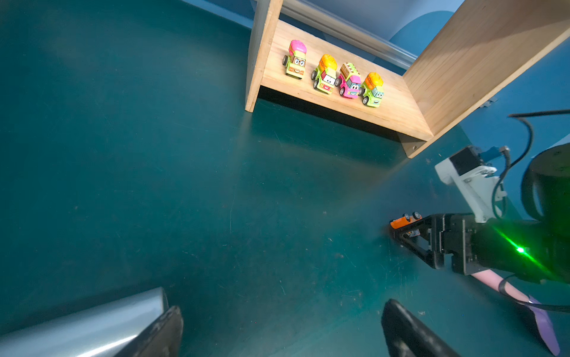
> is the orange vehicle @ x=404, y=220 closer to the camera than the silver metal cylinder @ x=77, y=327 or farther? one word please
Farther
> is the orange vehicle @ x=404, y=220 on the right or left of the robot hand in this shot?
Right
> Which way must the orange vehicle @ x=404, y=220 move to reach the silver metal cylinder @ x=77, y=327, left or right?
Left
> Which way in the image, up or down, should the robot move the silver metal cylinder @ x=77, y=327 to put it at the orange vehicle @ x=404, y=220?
Up
